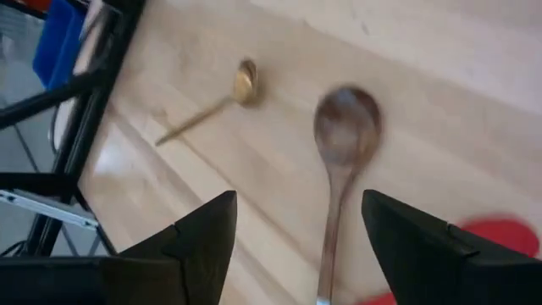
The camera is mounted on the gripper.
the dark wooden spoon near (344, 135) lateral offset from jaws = 49 mm right
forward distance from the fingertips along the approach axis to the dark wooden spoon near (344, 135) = 122 mm
